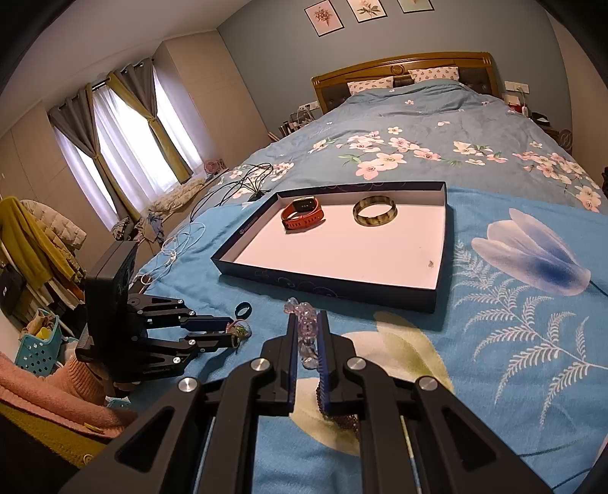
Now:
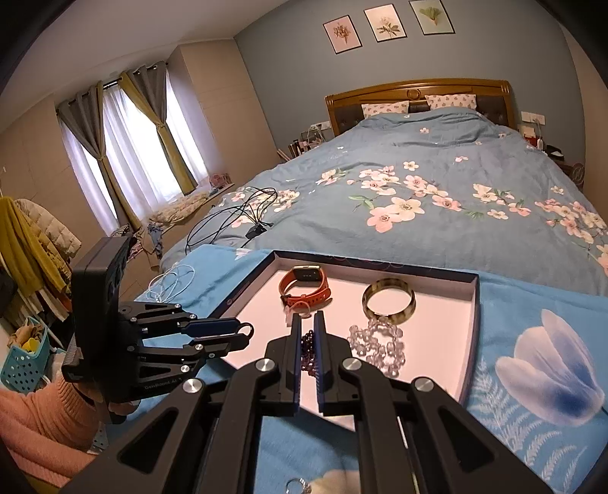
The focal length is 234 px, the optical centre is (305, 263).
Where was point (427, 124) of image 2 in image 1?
[411, 97]
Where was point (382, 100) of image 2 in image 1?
[367, 77]
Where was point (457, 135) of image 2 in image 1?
[441, 104]
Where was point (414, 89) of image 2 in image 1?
[397, 65]
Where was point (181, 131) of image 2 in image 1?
[172, 122]
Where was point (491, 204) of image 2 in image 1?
[469, 156]
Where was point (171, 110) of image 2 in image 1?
[161, 103]
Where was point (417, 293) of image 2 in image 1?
[398, 204]
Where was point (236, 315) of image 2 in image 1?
[248, 244]
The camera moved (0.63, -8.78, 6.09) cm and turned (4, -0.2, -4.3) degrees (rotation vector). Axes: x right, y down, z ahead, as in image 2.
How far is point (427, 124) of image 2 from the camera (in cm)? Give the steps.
Match in image 1: (411, 97)
Lens distortion: too large to triangulate
Depth by eye ≈ 129.4 cm
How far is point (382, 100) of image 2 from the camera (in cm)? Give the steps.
Match in image 1: (367, 77)
Lens distortion: too large to triangulate
Depth by eye ≈ 163.8 cm
